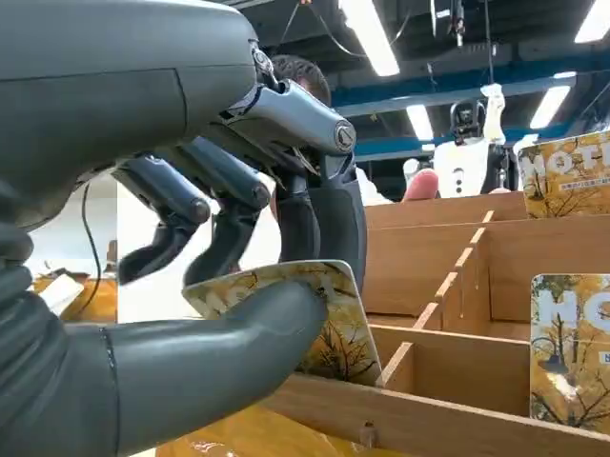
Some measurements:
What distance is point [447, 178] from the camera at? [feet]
6.1 ft
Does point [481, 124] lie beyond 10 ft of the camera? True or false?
false
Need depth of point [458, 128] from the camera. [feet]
6.3 ft
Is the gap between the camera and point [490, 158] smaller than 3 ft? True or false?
false
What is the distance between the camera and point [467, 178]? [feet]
5.9 ft
